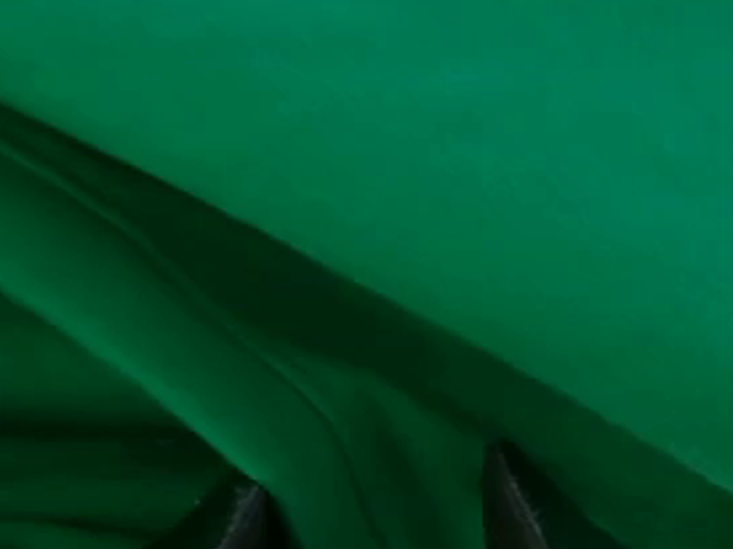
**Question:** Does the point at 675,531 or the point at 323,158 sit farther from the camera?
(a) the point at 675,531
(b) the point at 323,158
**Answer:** a

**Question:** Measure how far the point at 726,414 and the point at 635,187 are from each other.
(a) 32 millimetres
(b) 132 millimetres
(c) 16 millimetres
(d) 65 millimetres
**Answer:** a

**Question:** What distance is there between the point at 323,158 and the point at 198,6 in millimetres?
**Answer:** 24 millimetres.

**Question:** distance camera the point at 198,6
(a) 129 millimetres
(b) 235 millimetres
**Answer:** a

